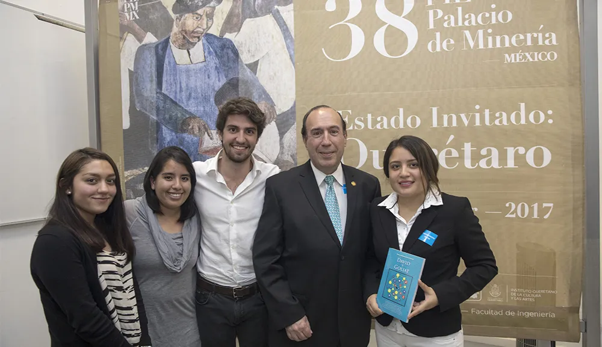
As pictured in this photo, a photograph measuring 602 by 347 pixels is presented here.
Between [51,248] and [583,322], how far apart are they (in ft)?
9.51

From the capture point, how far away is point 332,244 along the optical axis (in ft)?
6.23

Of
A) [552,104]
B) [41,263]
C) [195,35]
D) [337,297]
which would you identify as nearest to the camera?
[41,263]

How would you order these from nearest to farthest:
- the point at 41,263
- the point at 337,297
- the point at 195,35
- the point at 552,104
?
the point at 41,263 < the point at 337,297 < the point at 552,104 < the point at 195,35

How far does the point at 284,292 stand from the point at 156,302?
63 cm

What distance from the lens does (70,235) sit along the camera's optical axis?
5.05 feet

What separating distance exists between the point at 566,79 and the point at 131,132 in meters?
3.05

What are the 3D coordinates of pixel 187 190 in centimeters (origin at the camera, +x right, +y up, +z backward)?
(-57, -9, -199)

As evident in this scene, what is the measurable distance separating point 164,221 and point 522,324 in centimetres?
228

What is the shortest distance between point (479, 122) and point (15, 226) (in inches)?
138

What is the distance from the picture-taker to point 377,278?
1.90 m

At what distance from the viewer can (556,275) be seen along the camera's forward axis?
2.46m

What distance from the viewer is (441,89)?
259cm

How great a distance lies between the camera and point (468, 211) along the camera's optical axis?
1.75m

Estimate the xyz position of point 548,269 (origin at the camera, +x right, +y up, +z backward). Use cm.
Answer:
(154, -59, -246)

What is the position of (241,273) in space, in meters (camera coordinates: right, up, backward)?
(-0.31, -0.52, -2.04)

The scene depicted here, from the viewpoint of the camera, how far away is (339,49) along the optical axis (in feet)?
9.01

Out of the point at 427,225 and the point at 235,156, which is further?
the point at 235,156

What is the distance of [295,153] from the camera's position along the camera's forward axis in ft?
9.32

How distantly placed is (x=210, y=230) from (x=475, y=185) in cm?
168

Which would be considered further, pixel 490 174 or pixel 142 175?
pixel 142 175

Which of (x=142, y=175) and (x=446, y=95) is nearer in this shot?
(x=446, y=95)

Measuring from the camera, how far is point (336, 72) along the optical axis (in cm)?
275
